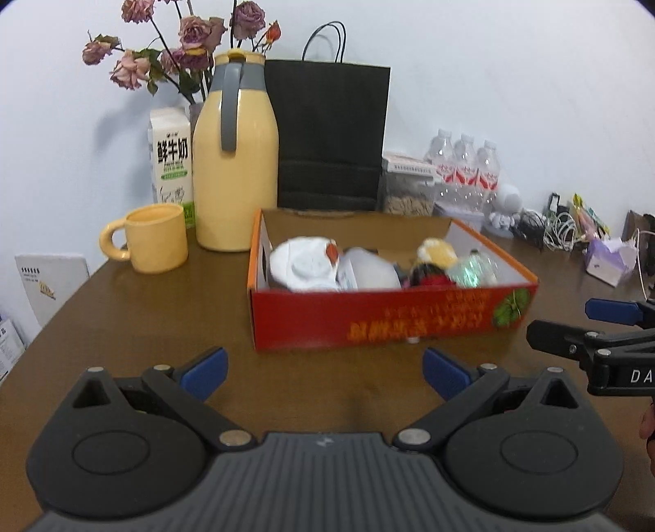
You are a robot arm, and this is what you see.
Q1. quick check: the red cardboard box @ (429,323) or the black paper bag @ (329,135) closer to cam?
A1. When the red cardboard box @ (429,323) and the black paper bag @ (329,135) are compared by distance to the camera, the closer is the red cardboard box.

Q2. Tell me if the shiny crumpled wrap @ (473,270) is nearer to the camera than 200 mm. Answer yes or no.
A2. No.

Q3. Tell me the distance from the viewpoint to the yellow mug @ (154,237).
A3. Along the camera's viewing axis, the yellow mug @ (154,237) is 36.6 cm out.

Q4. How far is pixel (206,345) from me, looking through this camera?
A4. The range from the camera to pixel (206,345) is 27.9 cm.

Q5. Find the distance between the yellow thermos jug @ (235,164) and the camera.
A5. The estimated depth of the yellow thermos jug @ (235,164) from the camera is 40.0 cm.

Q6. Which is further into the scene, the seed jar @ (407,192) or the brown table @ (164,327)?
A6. Checking the seed jar @ (407,192) against the brown table @ (164,327), the farther from the camera turns out to be the seed jar.

